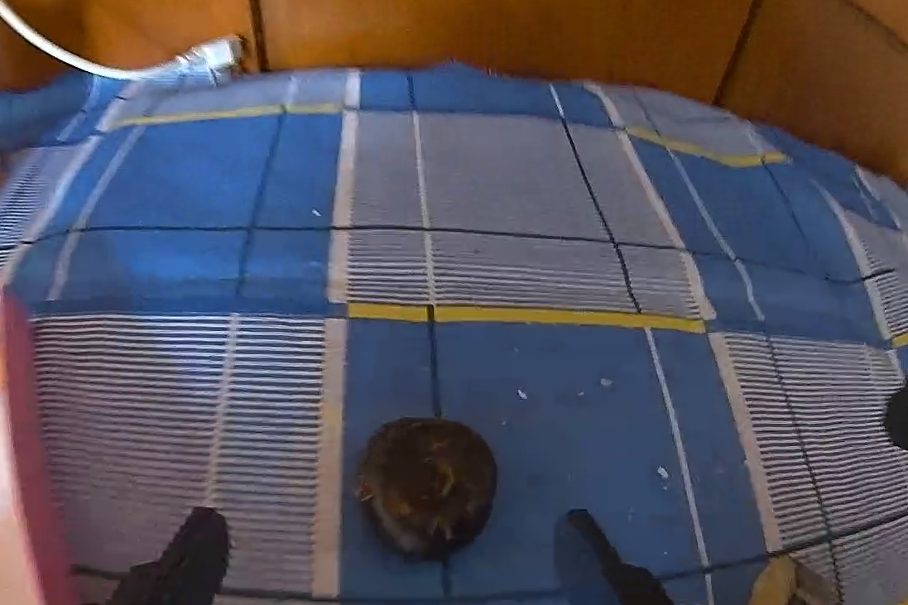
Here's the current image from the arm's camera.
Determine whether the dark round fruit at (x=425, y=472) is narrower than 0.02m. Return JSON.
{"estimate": false}
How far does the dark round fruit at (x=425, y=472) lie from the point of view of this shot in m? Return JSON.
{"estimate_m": 0.147}
